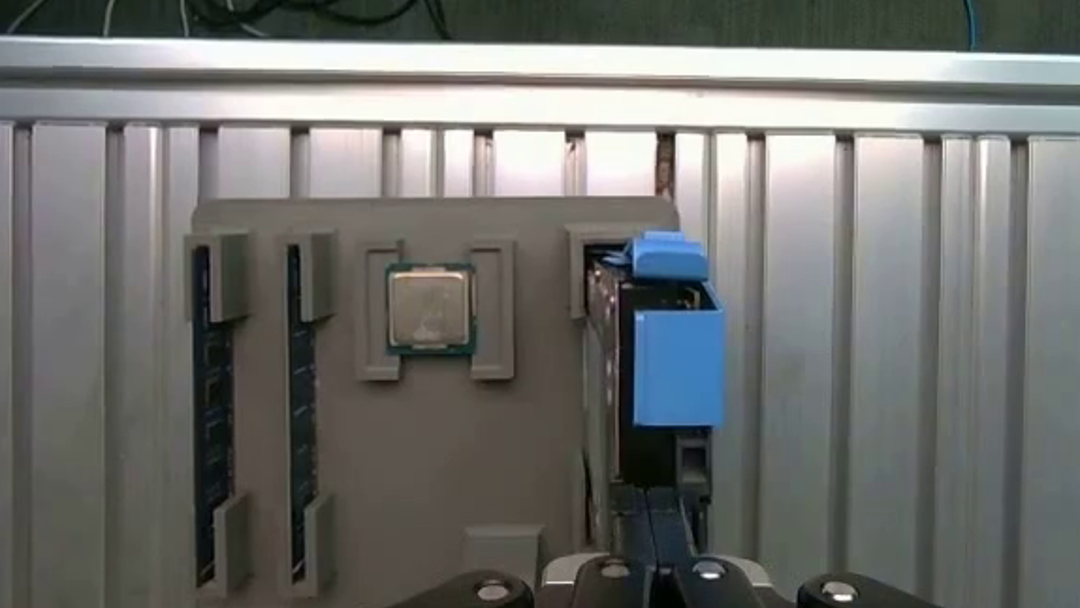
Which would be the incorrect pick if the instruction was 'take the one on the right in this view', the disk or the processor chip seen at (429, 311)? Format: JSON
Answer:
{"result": "the processor chip"}
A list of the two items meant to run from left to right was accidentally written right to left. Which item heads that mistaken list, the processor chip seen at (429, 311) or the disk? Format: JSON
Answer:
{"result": "the disk"}
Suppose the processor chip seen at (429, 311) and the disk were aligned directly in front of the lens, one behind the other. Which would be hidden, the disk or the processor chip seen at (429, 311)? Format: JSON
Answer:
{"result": "the processor chip"}
